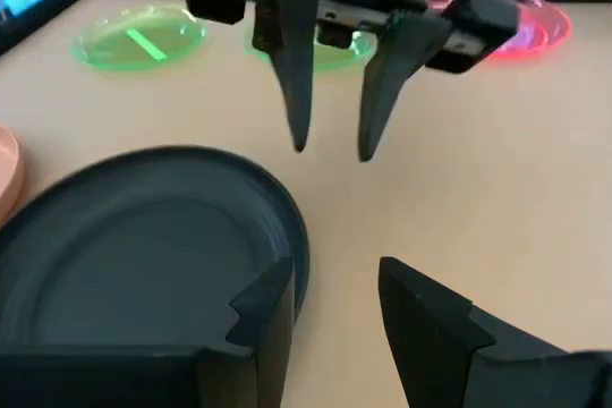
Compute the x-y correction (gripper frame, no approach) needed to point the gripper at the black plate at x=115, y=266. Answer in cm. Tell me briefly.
You'd move 13.0 centimeters to the left and 6.1 centimeters down.
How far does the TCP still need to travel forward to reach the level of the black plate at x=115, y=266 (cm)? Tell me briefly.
Something like 11.1 centimeters.
